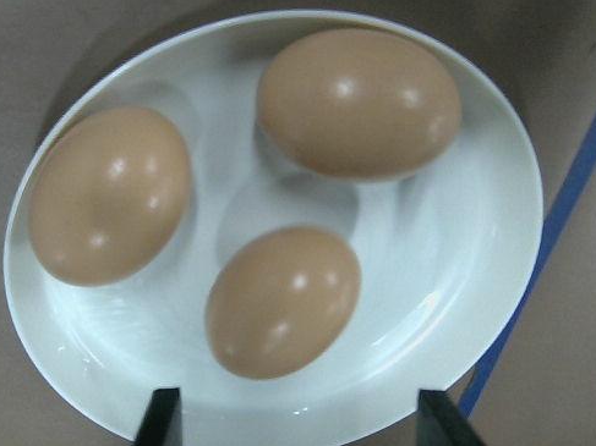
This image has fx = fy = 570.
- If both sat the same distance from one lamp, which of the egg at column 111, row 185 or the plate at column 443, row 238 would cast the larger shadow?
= the plate
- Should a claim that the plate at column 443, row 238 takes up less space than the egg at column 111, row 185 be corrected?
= yes
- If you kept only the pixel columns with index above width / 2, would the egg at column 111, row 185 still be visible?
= no
